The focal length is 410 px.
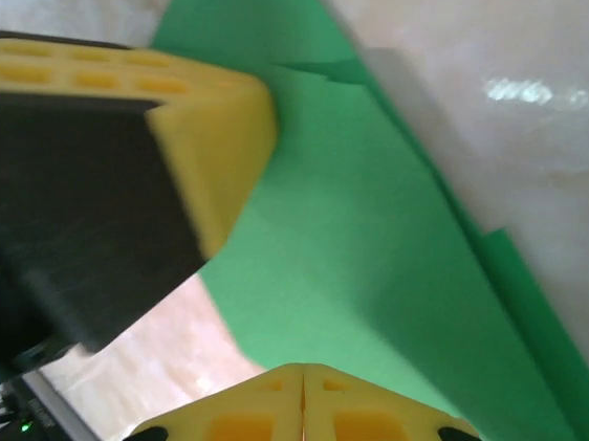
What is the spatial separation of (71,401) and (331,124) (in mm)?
321

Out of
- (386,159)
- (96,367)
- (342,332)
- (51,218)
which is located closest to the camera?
(51,218)

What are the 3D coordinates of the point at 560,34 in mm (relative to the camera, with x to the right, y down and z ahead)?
(41, -29, 63)

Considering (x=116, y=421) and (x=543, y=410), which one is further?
(x=116, y=421)

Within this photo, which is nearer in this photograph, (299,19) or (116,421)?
(299,19)

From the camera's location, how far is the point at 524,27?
0.066 m

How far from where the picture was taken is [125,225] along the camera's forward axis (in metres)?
0.074

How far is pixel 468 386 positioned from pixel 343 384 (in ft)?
0.104

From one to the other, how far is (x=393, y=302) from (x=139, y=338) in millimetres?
146

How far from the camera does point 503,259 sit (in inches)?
3.05

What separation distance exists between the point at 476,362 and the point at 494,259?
2.4 centimetres

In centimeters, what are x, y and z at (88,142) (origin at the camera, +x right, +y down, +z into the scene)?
(-3.3, -1.2, 6.6)

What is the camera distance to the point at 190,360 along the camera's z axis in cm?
17.1

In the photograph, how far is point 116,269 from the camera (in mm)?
76

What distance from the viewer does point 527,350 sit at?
0.079 meters

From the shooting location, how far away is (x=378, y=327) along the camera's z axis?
102 millimetres

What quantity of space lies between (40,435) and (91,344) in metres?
0.375

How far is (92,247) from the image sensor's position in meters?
0.071

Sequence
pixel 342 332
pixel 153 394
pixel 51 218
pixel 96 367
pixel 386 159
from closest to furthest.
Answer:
pixel 51 218 < pixel 386 159 < pixel 342 332 < pixel 153 394 < pixel 96 367

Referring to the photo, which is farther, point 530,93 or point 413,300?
point 413,300

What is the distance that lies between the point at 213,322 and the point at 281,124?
0.270 ft

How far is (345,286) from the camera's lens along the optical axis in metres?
0.105

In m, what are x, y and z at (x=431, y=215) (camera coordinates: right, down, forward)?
(0.028, -0.001, 0.085)
